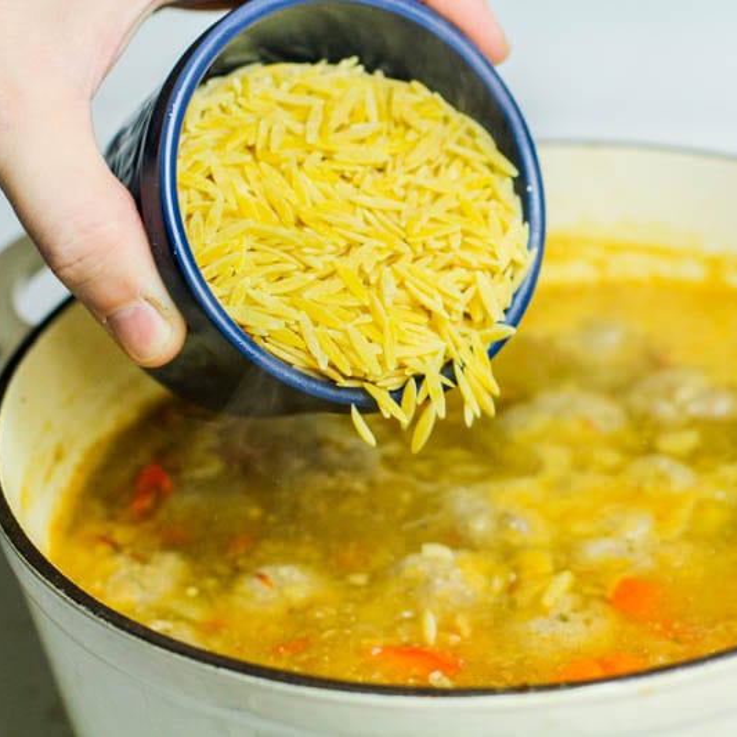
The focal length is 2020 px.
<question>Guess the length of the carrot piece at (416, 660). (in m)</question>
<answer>0.022m</answer>
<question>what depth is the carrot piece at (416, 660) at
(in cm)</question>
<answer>45.3cm</answer>
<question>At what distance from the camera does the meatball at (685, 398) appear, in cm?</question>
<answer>54.8cm</answer>
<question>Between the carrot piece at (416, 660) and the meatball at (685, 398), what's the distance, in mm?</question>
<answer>130mm</answer>
